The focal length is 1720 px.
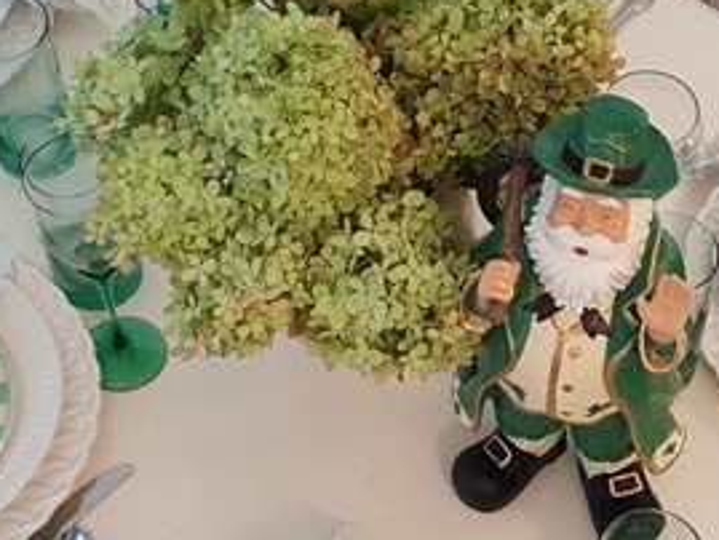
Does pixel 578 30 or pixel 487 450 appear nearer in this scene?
pixel 578 30

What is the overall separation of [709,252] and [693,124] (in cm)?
29

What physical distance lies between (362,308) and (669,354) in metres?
0.23

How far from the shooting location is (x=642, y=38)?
5.69 feet

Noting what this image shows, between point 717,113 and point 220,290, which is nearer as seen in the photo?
point 220,290

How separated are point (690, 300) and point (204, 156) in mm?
358

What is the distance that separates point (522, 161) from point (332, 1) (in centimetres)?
18

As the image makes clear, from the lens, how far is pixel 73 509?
146 cm

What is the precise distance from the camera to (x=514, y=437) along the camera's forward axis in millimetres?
1404

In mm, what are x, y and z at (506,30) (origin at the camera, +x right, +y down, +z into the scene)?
(103, -166, 1202)

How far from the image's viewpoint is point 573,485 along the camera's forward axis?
1.46m

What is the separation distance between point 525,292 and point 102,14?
672 mm

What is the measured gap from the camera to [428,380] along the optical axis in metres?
1.53

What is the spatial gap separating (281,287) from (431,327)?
110 mm

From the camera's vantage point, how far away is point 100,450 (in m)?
1.51

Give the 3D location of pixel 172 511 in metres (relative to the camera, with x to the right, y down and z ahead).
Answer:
(-0.16, 0.21, 1.47)

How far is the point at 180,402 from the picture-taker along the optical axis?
1536 millimetres

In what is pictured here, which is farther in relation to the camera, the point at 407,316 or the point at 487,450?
the point at 487,450

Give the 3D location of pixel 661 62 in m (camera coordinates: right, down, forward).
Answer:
(0.30, -0.21, 1.71)

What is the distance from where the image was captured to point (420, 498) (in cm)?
147

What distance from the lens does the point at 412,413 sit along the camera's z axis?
1.52 metres
